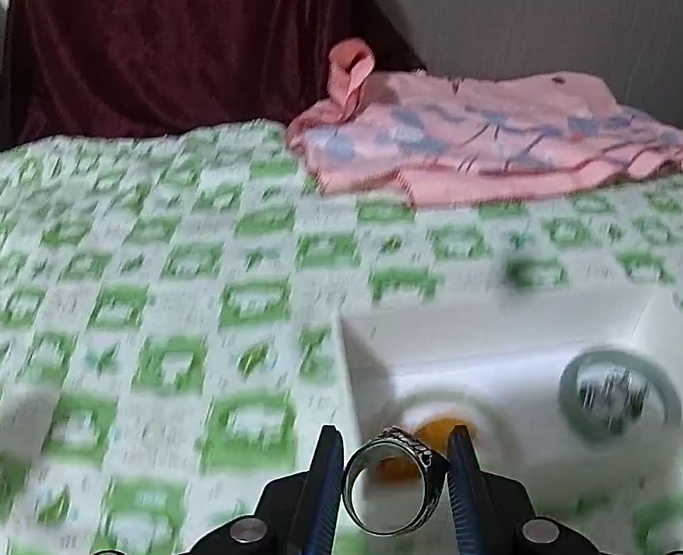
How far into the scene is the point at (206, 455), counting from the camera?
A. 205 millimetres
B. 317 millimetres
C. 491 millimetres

A

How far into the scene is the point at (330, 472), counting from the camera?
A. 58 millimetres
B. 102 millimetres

B

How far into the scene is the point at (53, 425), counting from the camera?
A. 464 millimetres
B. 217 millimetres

B

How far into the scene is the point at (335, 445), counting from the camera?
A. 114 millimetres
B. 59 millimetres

A

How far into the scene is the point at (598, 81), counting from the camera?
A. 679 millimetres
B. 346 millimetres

A

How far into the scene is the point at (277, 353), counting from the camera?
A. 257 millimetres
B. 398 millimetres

A

